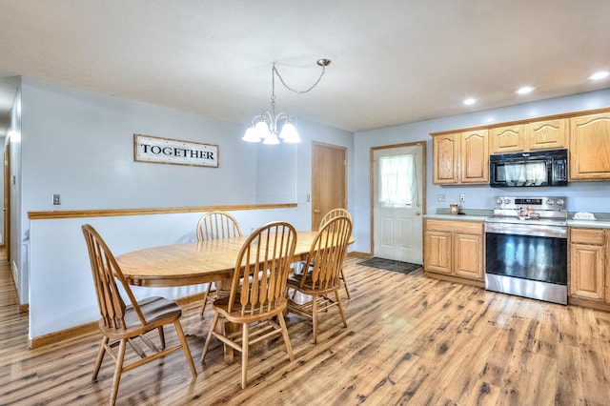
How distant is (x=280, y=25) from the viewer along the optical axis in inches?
79.3

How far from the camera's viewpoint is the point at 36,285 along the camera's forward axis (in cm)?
234

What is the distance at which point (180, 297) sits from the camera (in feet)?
10.3

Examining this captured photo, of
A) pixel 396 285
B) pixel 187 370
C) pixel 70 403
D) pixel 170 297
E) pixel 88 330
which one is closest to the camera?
pixel 70 403

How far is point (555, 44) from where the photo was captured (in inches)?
89.7

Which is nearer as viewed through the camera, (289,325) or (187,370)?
(187,370)

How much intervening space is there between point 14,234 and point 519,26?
564cm

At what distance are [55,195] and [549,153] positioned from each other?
5.32 metres

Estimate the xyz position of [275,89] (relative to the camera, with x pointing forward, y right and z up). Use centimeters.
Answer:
(327, -31, 122)

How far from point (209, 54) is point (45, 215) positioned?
1.77m

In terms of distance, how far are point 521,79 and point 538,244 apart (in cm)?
172

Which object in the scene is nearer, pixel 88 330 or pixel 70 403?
pixel 70 403

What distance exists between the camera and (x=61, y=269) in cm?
245

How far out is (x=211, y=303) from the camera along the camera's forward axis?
320 cm

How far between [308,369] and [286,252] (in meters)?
0.79

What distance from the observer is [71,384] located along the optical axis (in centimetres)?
188

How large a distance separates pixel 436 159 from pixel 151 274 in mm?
3919

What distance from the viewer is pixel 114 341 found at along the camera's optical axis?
2291 millimetres

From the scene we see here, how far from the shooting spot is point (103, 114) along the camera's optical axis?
3473mm

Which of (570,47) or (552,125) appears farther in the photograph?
(552,125)

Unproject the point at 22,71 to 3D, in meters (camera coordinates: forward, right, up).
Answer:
(2.78, -2.57, 1.19)

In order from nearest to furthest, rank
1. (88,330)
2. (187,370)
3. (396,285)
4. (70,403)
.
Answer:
1. (70,403)
2. (187,370)
3. (88,330)
4. (396,285)

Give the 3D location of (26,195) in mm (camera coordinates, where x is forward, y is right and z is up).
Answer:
(2947, -2685, 69)
